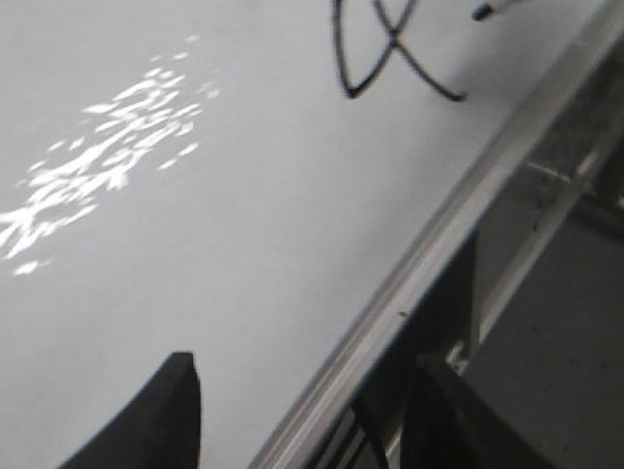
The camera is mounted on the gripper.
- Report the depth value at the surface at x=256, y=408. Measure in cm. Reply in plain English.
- By my estimate, the surface at x=256, y=408 is 26.3 centimeters from the camera.
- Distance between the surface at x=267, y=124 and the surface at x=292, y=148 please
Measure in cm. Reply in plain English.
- The surface at x=267, y=124 and the surface at x=292, y=148 are 1.4 centimeters apart.
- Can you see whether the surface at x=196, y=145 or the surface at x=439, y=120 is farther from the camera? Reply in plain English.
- Of the surface at x=196, y=145 and the surface at x=439, y=120, the more distant from the viewpoint is the surface at x=439, y=120.
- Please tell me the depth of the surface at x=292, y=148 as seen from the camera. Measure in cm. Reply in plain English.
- In camera coordinates, the surface at x=292, y=148 has a depth of 26.5 centimeters.
